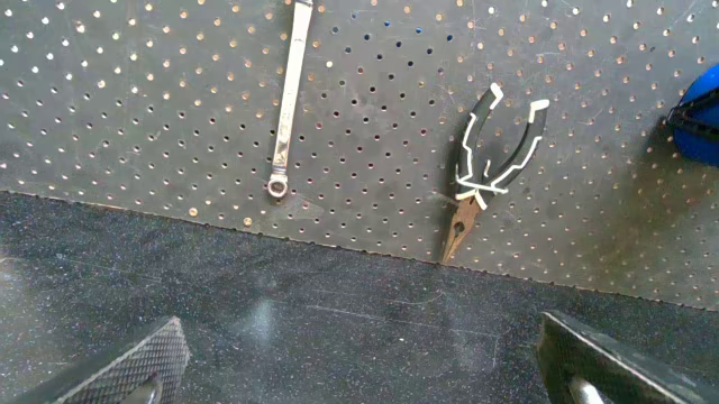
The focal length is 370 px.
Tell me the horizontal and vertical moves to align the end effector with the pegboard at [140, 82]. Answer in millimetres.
189 left, 30 up
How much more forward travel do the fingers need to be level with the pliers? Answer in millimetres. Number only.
247
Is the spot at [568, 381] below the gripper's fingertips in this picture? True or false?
True
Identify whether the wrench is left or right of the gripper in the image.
left
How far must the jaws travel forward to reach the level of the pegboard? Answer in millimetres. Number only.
228
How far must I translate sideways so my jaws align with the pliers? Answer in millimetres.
108 right
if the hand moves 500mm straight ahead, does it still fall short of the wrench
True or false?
False
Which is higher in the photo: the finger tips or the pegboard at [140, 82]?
The pegboard at [140, 82]
